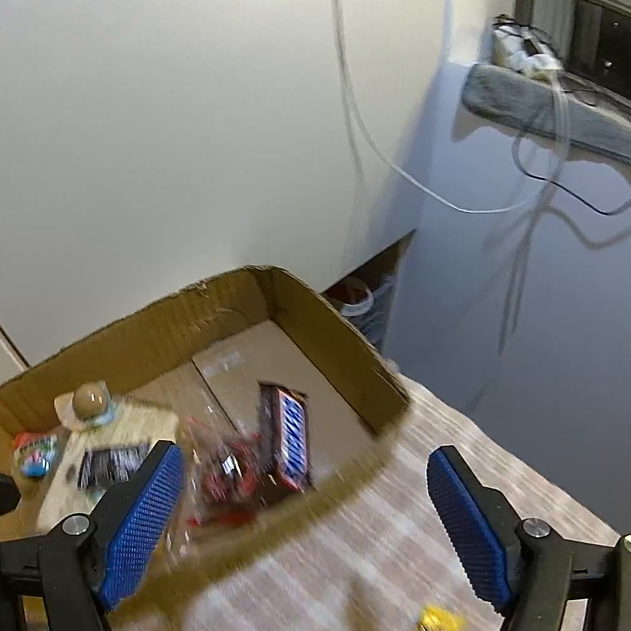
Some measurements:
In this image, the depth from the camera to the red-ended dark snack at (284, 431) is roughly 22.3cm.
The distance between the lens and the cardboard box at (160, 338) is 27.6cm.
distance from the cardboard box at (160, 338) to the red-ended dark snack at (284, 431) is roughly 12.4cm
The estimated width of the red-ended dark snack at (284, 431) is 3.0cm.
